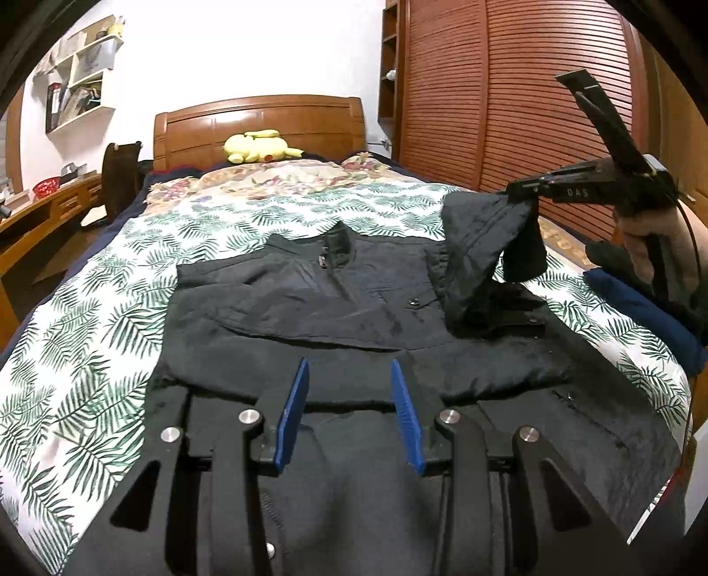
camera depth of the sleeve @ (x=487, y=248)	9.7 inches
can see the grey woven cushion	N
